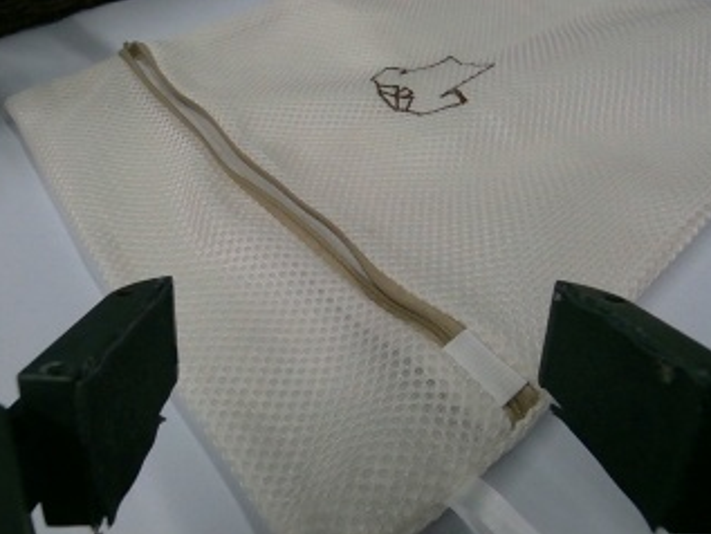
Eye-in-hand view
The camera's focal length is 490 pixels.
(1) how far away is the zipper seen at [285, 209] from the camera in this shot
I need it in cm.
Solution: 20.5 cm.
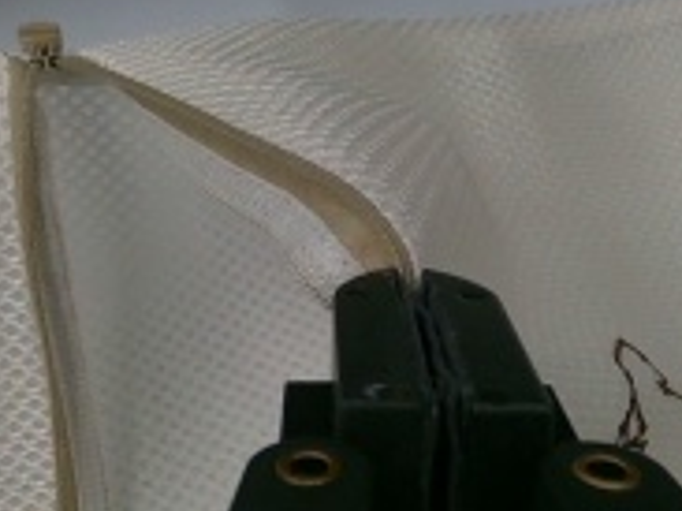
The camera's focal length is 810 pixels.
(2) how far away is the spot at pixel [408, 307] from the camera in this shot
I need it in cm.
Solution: 9.7 cm.
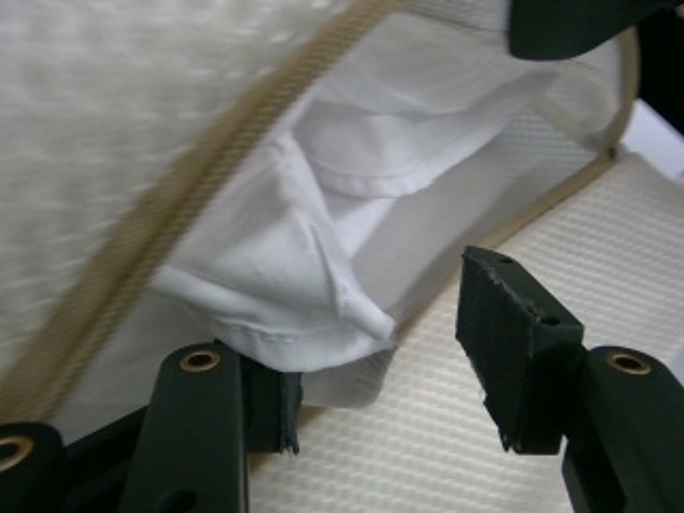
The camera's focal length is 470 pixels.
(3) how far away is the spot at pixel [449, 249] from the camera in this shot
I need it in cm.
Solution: 18.8 cm.
